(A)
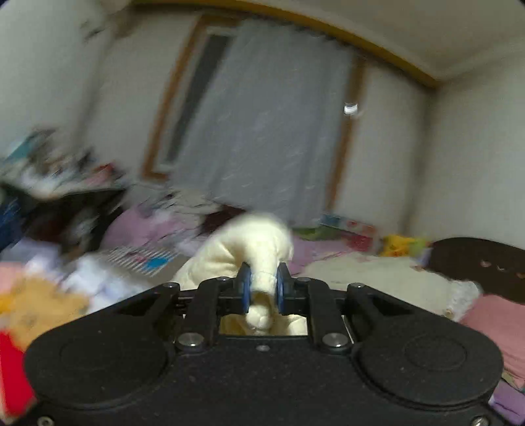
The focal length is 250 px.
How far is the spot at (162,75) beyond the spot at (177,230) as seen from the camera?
0.9 ft
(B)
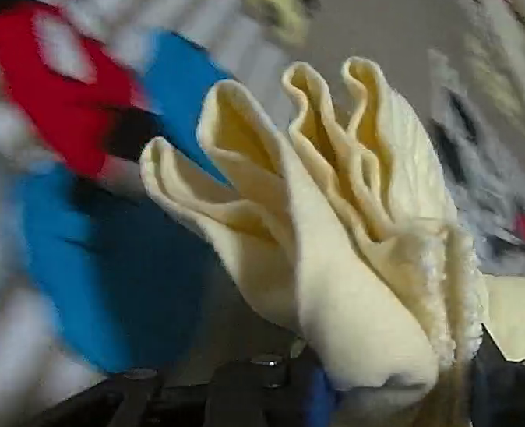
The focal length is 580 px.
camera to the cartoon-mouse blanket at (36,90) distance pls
0.7 ft
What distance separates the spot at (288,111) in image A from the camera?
5.6 ft
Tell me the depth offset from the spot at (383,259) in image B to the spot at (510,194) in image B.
1.6 ft
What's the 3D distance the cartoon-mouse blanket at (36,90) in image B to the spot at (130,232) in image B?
0.2 ft
